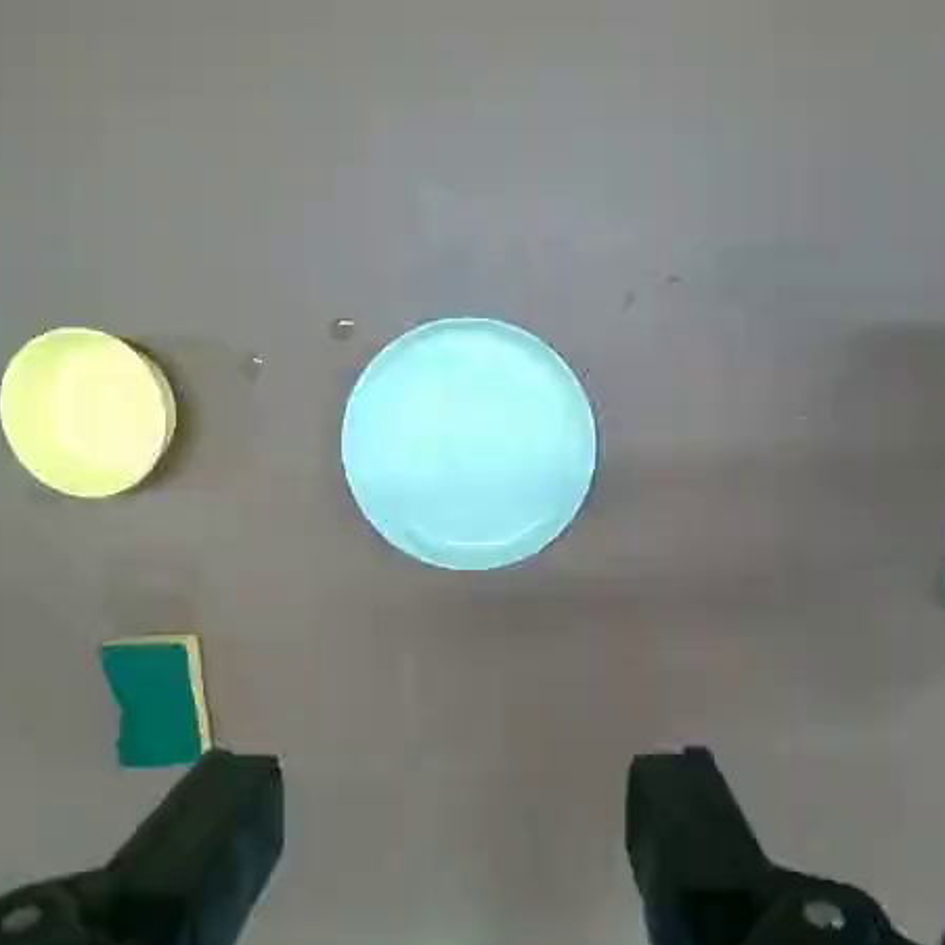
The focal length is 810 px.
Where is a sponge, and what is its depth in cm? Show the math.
Location: (154, 671)
Edges: (120, 706), (205, 695)
Span in the image = √((205 − 120)² + (706 − 695)²) = 86 px
Actual span ≈ 7.1 cm
Depth = focal length × actual span ÷ span in the image = 810 × 7.1 ÷ 86 = 66.9 cm
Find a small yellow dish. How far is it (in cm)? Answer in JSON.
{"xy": [82, 403], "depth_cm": 60.1}
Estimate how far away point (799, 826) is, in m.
0.66
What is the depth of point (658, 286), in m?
0.58
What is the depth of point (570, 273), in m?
0.58
